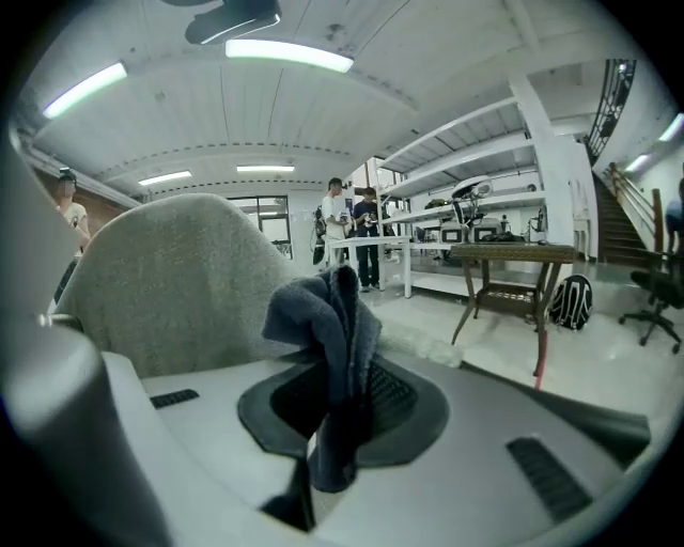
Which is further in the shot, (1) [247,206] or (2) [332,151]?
(1) [247,206]

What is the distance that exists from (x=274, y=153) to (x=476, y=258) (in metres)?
3.674

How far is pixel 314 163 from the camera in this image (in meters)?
3.654

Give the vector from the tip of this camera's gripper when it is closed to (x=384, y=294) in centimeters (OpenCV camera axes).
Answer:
(52.9, 29.9, 207.5)

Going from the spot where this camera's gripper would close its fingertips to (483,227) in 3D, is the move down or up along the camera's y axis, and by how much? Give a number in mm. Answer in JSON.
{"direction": "up", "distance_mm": 455}

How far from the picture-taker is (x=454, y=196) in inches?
53.82

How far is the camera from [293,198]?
4.560m

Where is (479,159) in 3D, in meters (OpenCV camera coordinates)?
(1.185, -0.976, 1.024)

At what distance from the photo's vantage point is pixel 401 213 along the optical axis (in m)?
2.226

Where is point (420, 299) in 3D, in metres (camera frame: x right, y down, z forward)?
(0.889, 0.370, 1.820)

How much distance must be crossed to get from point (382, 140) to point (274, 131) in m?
2.134

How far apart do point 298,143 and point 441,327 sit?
3.826 meters

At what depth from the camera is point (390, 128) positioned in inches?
95.34

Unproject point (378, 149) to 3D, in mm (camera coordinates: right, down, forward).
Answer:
(707, -2623, 3013)

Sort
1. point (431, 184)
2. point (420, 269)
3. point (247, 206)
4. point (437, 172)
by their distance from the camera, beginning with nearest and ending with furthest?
point (437, 172) < point (431, 184) < point (420, 269) < point (247, 206)

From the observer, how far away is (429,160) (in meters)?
1.919

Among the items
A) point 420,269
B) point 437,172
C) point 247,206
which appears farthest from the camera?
point 247,206

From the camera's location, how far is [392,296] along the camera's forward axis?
2046 mm

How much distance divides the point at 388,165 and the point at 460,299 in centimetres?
206.3

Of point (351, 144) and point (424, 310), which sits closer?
point (424, 310)

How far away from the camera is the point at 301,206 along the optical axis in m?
4.670

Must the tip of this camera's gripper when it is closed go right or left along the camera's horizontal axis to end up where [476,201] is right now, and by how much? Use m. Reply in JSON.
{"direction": "right", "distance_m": 1.139}

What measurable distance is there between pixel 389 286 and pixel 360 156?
3.106m

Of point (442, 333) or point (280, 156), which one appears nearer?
point (442, 333)

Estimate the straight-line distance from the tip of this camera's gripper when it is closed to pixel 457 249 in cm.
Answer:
90.8

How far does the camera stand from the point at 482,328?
1.023m

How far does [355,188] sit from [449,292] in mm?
5697
